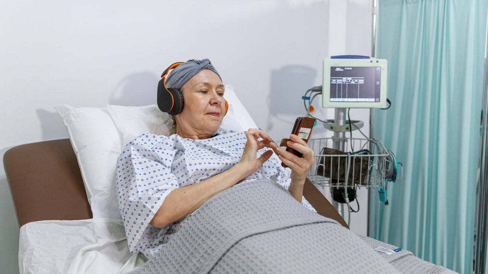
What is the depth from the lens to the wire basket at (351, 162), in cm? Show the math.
Edges: (309, 171), (394, 171)
Real size across the view: about 38.2 cm
Size in pixels = 394 - 309 = 85 px
Focal length: about 380 px
Depth = focal length * real size / size in pixels = 380 * 38.2 / 85 = 170.8 cm
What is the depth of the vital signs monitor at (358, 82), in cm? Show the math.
Edges: (322, 82), (386, 82)
Real size across the view: about 29.0 cm
Size in pixels = 386 - 322 = 64 px
Depth = focal length * real size / size in pixels = 380 * 29.0 / 64 = 172.2 cm
